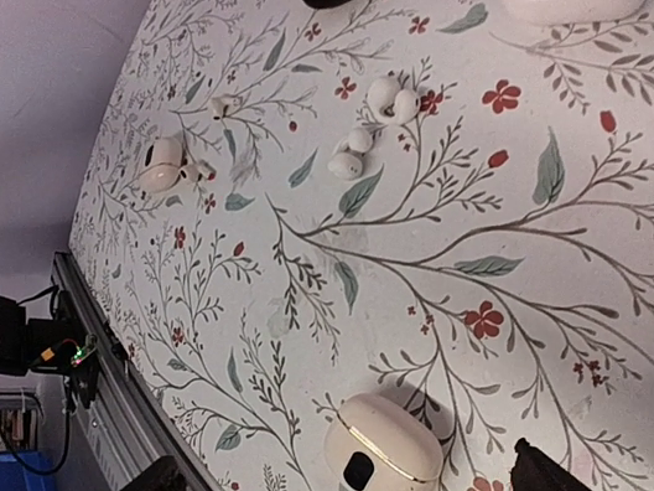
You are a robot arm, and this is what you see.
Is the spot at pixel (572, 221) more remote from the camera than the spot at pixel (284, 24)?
nope

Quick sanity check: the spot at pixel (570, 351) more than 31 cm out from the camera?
nope

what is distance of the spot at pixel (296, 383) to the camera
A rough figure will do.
22 cm

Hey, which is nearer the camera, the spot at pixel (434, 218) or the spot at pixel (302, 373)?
the spot at pixel (434, 218)

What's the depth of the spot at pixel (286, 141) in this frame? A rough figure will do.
25 cm

